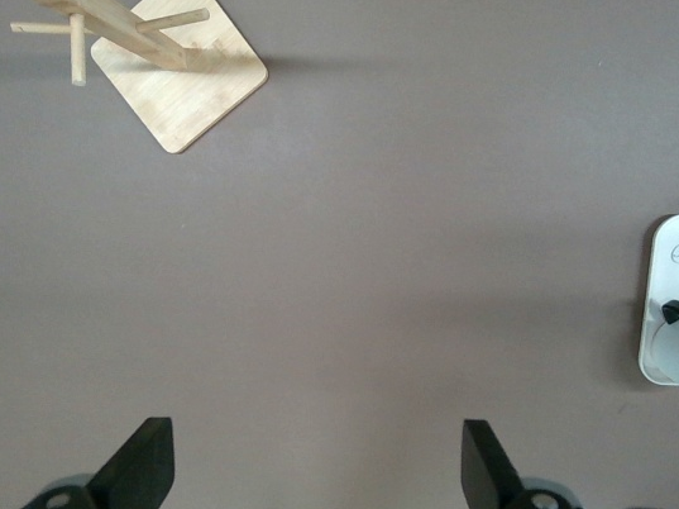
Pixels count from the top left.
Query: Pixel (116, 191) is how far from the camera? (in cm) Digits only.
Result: 63.3
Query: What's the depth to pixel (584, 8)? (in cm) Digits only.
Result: 56.7
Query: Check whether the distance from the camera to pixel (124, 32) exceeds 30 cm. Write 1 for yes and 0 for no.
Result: 1
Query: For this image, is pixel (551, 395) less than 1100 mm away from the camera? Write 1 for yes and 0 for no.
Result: 1
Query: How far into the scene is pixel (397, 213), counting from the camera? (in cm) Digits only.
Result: 61.7
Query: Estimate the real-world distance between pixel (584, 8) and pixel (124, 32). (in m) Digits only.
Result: 0.504
